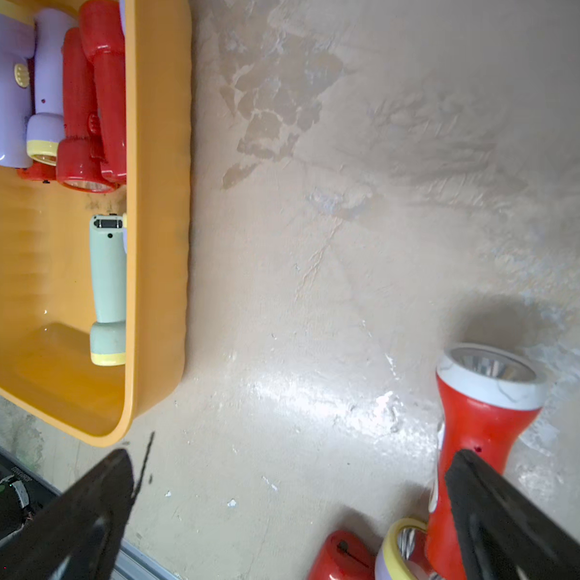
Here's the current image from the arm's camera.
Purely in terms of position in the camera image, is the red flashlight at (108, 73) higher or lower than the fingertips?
higher

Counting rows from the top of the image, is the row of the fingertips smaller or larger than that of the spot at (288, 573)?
smaller

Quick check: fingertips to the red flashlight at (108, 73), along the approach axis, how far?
23.1 cm

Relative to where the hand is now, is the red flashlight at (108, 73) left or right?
left

